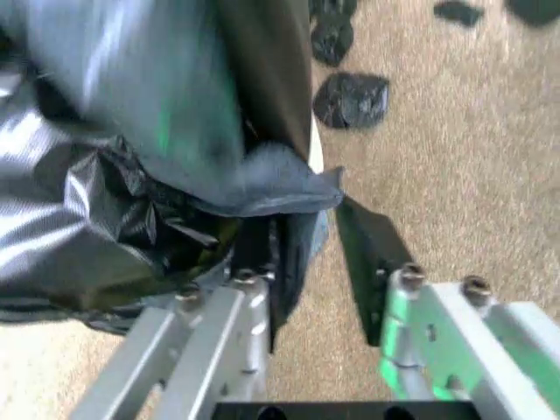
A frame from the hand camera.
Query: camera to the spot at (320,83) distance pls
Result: 398 millimetres
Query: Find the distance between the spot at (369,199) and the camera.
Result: 358 millimetres
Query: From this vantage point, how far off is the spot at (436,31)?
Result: 366 millimetres
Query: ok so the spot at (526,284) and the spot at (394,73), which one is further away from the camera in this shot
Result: The spot at (394,73)
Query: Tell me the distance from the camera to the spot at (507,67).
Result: 332 millimetres
